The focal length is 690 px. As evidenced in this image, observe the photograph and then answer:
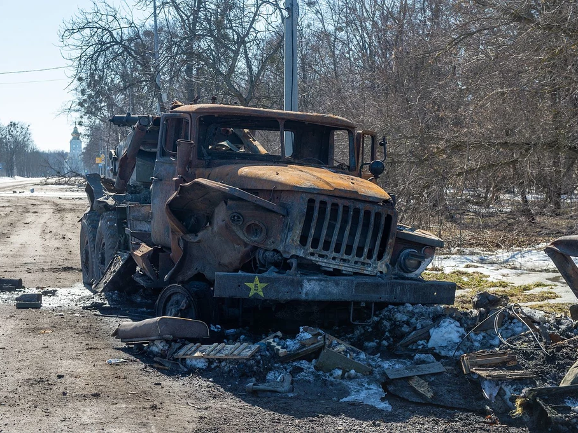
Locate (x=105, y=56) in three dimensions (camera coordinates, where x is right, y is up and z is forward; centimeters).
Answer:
(-552, 480, 2073)

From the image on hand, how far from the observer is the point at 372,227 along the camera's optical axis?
238 inches

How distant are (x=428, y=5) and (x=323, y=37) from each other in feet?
32.8

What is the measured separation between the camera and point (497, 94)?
11.7 meters

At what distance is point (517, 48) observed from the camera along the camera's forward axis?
38.5 feet

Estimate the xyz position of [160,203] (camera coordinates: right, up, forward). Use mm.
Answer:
(-1394, 145, 7497)

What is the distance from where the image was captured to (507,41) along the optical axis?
40.1 feet

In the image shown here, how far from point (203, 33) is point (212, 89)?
5.36 feet

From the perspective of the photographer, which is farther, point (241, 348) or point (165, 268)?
point (165, 268)

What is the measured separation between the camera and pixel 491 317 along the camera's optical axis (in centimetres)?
628

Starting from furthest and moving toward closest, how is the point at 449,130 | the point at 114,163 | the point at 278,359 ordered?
the point at 449,130, the point at 114,163, the point at 278,359

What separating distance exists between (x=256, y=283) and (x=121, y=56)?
56.2 feet

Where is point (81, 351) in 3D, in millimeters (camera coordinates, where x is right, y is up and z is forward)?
(-1829, -1191, 6096)

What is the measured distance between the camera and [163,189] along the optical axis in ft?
24.4

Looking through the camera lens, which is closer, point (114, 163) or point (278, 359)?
point (278, 359)

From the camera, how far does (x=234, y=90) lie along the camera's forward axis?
19.6 m

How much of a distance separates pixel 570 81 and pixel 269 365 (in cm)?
808

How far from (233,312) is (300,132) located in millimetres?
2239

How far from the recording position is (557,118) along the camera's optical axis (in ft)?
39.1

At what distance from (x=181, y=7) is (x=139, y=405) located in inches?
675

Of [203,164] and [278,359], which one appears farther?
[203,164]

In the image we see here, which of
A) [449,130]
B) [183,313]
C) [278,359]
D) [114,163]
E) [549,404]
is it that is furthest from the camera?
[449,130]

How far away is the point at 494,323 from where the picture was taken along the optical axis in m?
6.18
